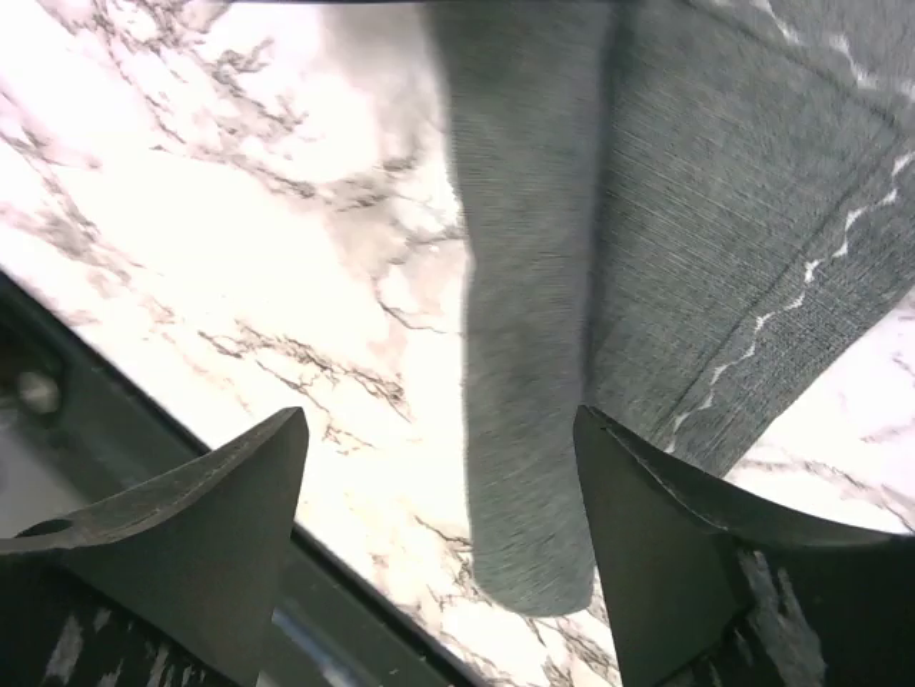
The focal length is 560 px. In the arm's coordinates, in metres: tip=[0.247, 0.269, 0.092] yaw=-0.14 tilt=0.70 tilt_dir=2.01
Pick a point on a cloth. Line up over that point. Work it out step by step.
Cloth: pixel (684, 172)
Spot straight below the gripper: (506, 362)
Gap right in the picture: about 0.051 m
Gap up in the picture: about 0.063 m
Picture right, in the arm's axes = (cos(yaw), sin(yaw)) = (cos(-0.14), sin(-0.14)) = (0.990, -0.140)
Picture up, in the arm's axes = (-sin(yaw), cos(yaw)) = (0.140, 0.990)
Move = gap right * picture right + gap up * picture up = 0.051 * (0.990, -0.140) + 0.063 * (0.140, 0.990) = (0.059, 0.055) m
Target = tip + move = (0.247, 0.269) + (0.059, 0.055) = (0.306, 0.324) m
Length of the move = sqrt(0.059^2 + 0.055^2) = 0.081 m
Lined up to begin with (within 0.02 m)? 0.081 >= 0.02, so no
